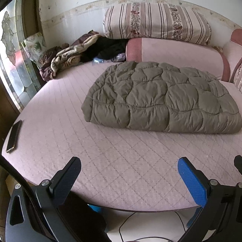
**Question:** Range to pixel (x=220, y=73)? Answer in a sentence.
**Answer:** It's 55.3 centimetres away.

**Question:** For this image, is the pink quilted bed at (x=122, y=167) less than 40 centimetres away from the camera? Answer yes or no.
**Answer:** yes

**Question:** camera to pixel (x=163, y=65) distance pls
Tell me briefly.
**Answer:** About 38.8 centimetres from the camera.

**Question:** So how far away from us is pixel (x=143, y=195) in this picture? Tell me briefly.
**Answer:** About 20.8 centimetres from the camera.

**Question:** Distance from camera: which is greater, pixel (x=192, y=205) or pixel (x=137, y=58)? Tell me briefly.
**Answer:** Pixel (x=137, y=58).

